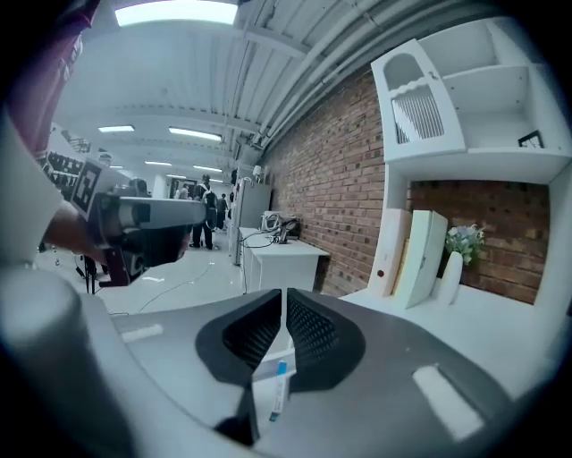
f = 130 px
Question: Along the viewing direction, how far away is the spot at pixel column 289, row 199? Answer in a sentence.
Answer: I'd estimate 189.3 centimetres.

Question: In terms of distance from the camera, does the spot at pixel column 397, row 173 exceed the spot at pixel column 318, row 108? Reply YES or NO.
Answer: NO

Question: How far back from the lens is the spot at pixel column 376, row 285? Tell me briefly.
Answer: Depth: 43.2 centimetres.

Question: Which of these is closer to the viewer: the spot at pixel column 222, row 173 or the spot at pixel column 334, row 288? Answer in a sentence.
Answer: I'd say the spot at pixel column 334, row 288.

